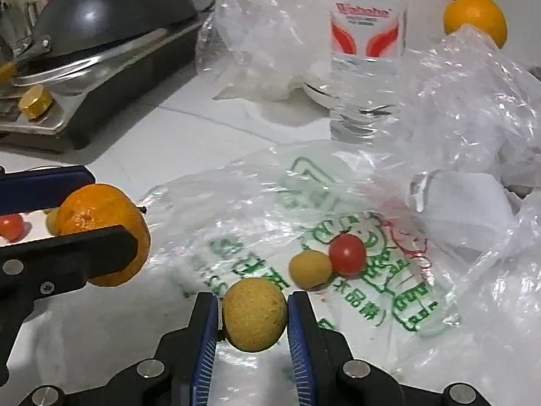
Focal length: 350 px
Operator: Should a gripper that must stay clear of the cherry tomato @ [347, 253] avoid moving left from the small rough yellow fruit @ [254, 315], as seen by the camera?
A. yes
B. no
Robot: B
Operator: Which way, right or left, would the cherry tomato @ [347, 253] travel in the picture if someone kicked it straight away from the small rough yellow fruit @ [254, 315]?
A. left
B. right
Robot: B
